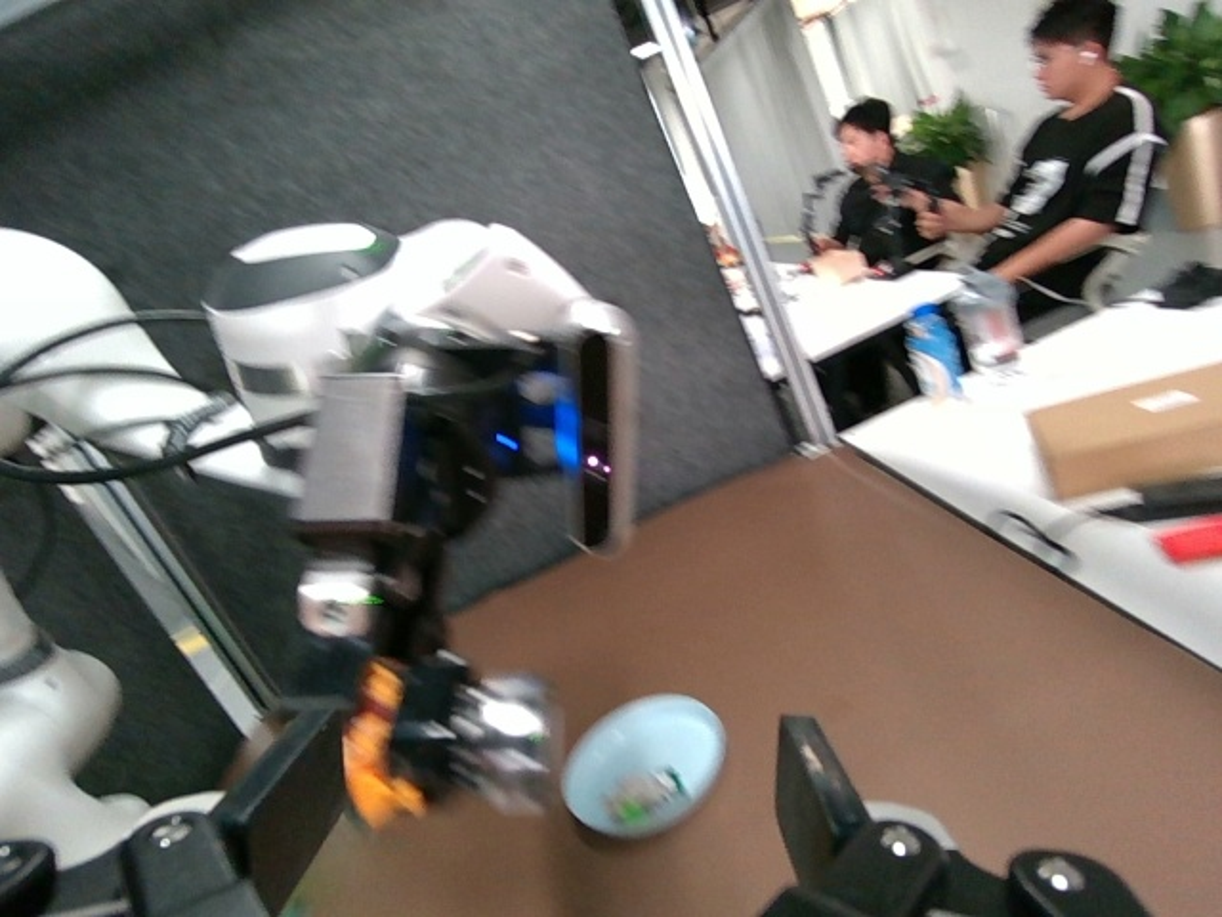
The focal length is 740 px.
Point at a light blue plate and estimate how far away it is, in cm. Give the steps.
Pixel: (659, 746)
Opposite edges: (586, 824), (704, 705)
Size in pixels = sqrt((704 - 586)**2 + (824 - 705)**2) = 168 px
Actual size ~ 18.1 cm
Depth = focal length * actual size / size in pixels = 740 * 18.1 / 168 = 79.7 cm
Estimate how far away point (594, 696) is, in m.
0.98
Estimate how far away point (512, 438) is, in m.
0.36
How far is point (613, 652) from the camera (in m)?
1.06
